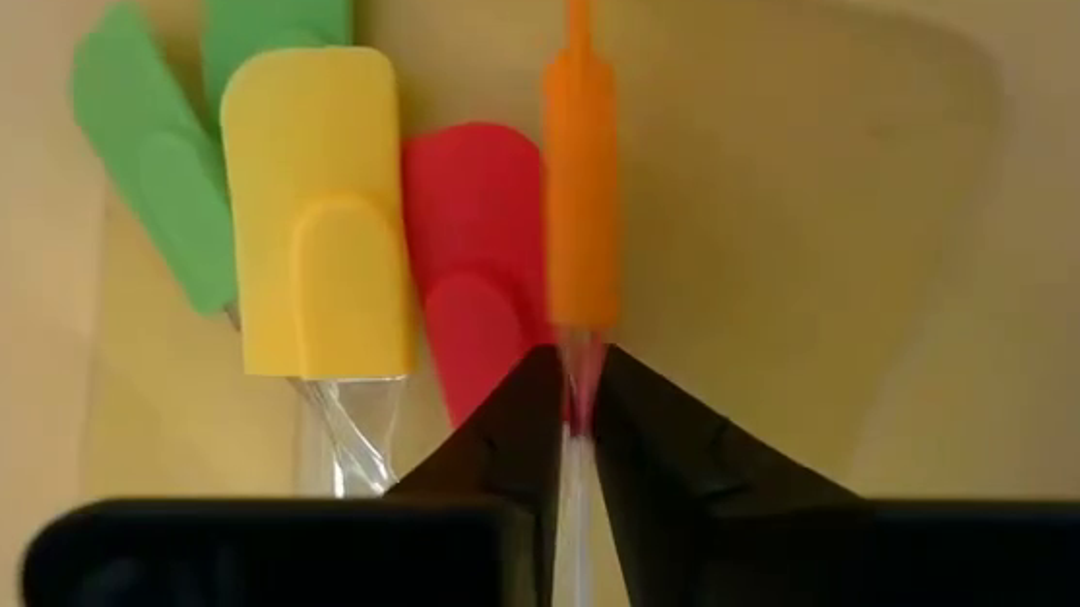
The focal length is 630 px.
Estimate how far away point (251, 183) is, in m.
0.112
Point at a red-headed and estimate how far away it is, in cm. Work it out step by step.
Location: (472, 258)
Edges: (416, 277), (544, 268)
Size in pixels = √((544 - 416)² + (277 - 268)²) = 128 px
Actual size ≈ 2.3 cm
Distance = focal length × actual size / size in pixels = 630 × 2.3 / 128 = 11.3 cm
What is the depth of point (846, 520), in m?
0.037
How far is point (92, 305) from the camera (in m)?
0.154
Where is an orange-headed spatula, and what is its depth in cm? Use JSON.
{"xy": [580, 125], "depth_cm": 10.6}
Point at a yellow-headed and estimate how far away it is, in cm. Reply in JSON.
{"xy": [317, 200], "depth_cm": 11.0}
